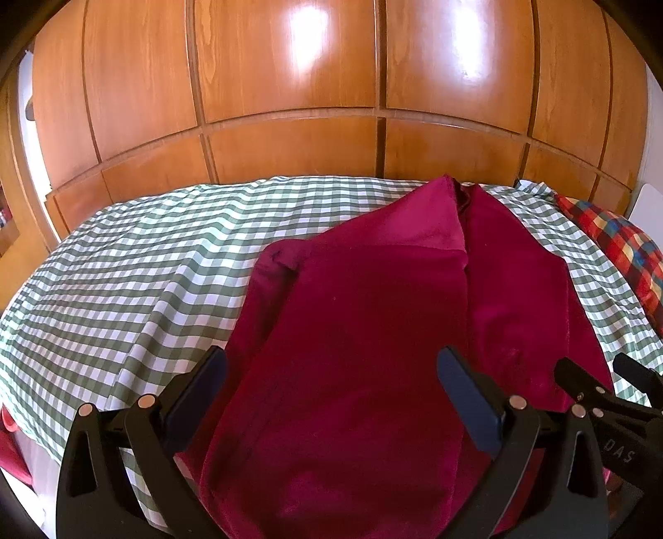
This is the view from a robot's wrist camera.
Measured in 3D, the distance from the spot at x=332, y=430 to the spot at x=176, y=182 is 69 centimetres.
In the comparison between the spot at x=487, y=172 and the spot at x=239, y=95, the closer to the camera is the spot at x=239, y=95.
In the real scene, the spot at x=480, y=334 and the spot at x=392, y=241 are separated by 14 centimetres, point to point.
